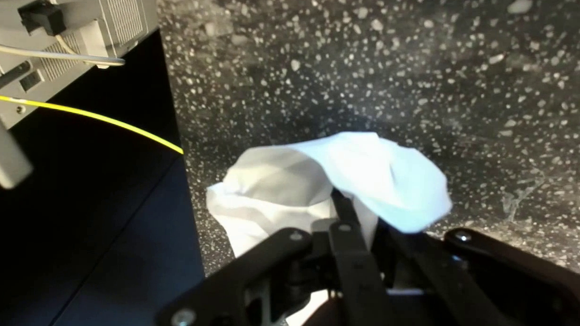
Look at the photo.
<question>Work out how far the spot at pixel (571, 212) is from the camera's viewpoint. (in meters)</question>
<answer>Around 0.141 m</answer>
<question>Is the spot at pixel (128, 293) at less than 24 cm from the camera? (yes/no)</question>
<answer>No</answer>
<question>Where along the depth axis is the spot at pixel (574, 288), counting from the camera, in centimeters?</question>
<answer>Around 9.3 cm</answer>
